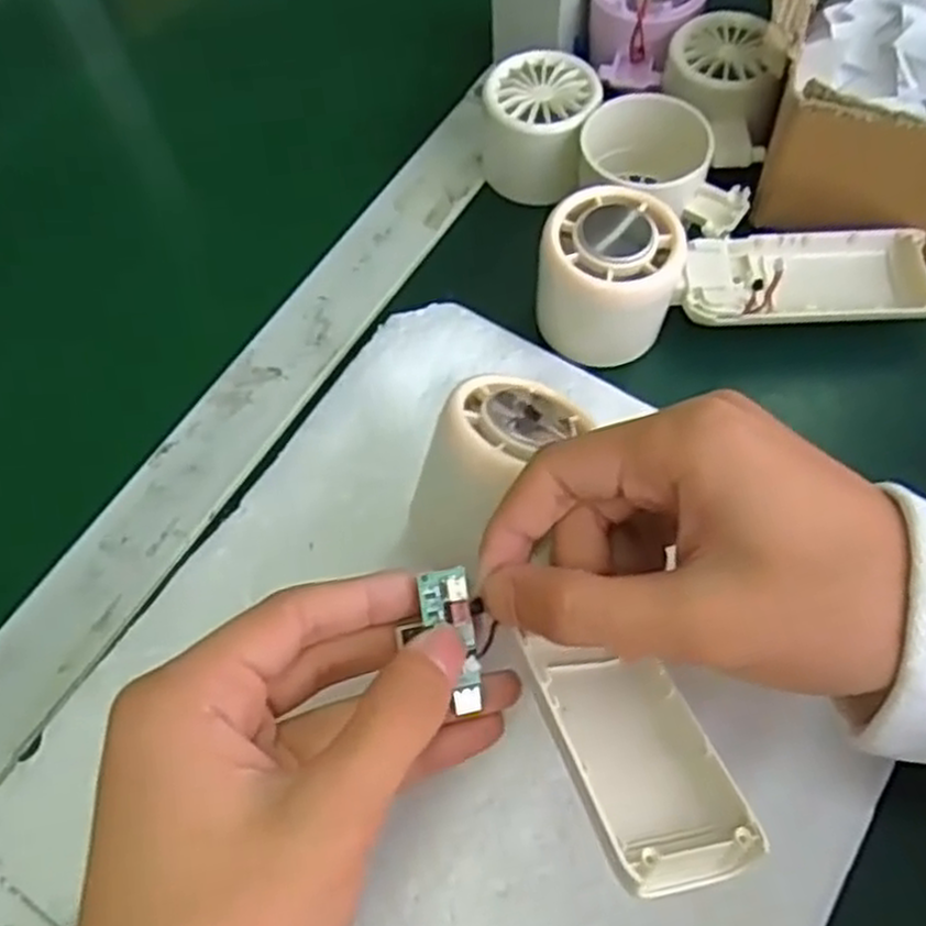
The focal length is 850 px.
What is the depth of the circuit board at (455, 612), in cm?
24.3
